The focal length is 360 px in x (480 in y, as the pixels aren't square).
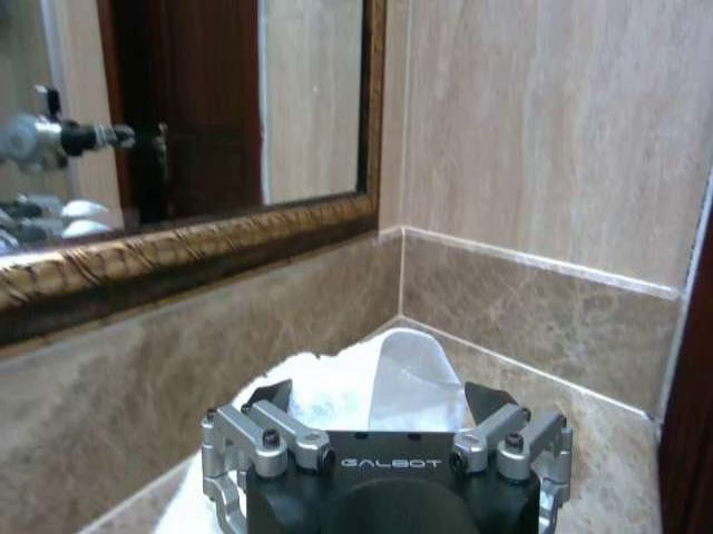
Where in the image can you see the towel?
[368, 383]

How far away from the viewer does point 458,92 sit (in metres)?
0.544

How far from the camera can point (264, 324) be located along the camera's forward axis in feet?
1.329

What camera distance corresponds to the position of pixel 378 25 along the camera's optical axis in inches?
18.44

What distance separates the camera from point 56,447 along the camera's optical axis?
26.7 cm

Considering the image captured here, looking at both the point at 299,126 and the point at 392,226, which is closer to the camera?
the point at 392,226

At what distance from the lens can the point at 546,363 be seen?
50.6cm

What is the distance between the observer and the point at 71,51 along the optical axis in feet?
4.342

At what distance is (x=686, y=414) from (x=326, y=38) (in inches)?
26.70

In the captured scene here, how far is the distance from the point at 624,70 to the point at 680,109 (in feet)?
0.216

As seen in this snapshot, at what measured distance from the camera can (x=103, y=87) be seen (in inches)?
49.24

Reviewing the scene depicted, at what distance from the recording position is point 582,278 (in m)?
0.468

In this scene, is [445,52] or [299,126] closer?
[445,52]

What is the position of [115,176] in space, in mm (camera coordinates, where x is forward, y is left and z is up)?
(1315, 887, 265)

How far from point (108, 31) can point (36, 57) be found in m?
0.601

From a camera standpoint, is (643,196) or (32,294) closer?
(32,294)

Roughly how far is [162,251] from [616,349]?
0.516 metres

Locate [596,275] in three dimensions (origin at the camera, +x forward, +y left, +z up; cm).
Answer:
(46.3, -30.3, -0.2)
